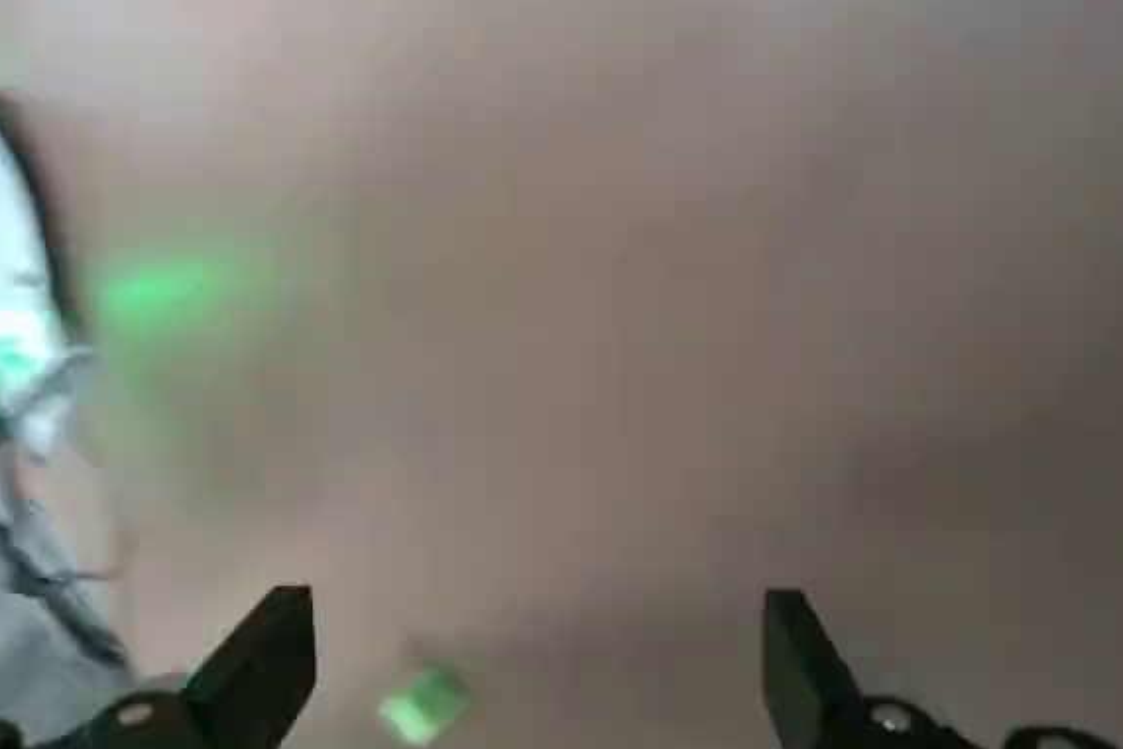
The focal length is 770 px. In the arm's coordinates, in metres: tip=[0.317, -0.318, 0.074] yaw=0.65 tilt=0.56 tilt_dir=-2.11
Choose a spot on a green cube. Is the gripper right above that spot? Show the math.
Green cube: pixel (425, 706)
Spot straight below the gripper: (695, 455)
Offset right in the picture ≈ -0.120 m
Offset up in the picture ≈ -0.151 m
Picture right, in the arm's axes = (cos(yaw), sin(yaw)) = (cos(0.65), sin(0.65)) = (0.796, 0.605)
Picture up, in the arm's axes = (-sin(yaw), cos(yaw)) = (-0.605, 0.796)
Move = offset right · picture right + offset up · picture up = -0.120 · (0.796, 0.605) + (-0.151) · (-0.605, 0.796) = (-0.004, -0.193) m
Target = tip + move = (0.317, -0.318) + (-0.004, -0.193) = (0.313, -0.511) m
Length of the move = √((-0.004)² + (-0.193)²) = 0.193 m
Lined up (within 0.02 m)? 0.193 ≥ 0.02, so no
